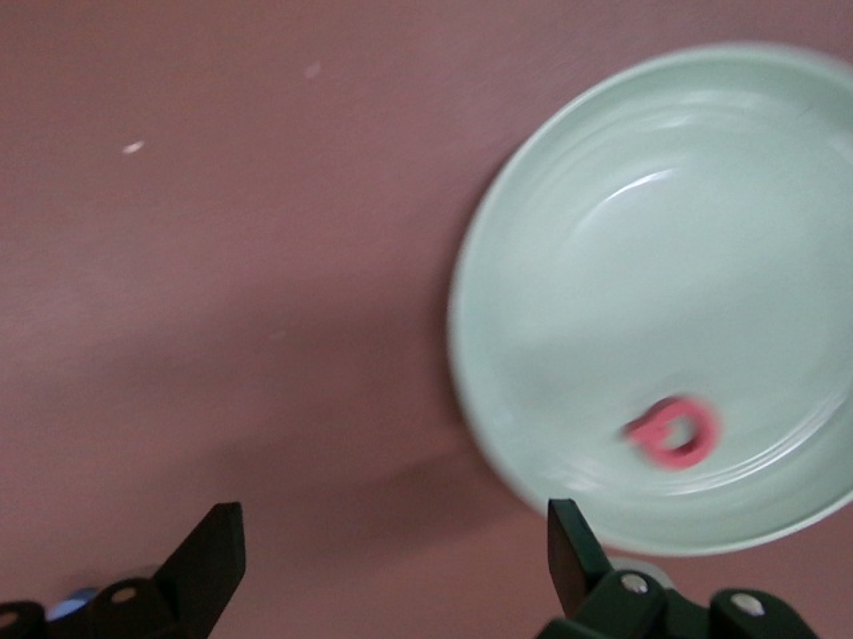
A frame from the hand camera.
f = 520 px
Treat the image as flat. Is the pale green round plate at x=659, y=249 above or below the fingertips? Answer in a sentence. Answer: In the image, the pale green round plate at x=659, y=249 is above the fingertips.
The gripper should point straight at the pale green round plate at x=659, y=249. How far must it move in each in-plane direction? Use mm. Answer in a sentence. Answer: The in-plane displacement between the gripper axis and the pale green round plate amounts to 107 millimeters to the right and 83 millimeters up.
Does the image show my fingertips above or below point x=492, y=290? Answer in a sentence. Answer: In the image, the fingertips are below point x=492, y=290.
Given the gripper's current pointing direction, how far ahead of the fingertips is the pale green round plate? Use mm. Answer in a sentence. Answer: Depth-wise, along the approach, the pale green round plate lies in front of the fingers by 60 millimeters.
